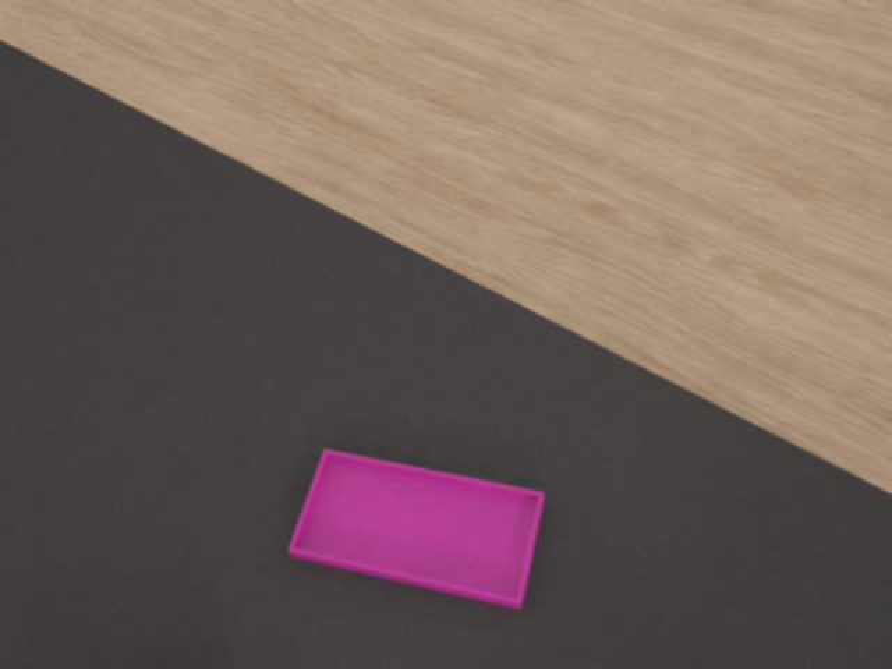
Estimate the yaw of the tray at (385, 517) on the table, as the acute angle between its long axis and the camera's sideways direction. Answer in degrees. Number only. 15
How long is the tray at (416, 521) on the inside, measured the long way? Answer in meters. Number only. 0.162
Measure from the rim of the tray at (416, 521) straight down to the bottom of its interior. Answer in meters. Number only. 0.009
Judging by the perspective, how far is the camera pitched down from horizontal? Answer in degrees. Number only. 57
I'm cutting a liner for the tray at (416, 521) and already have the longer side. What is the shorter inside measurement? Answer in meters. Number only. 0.074
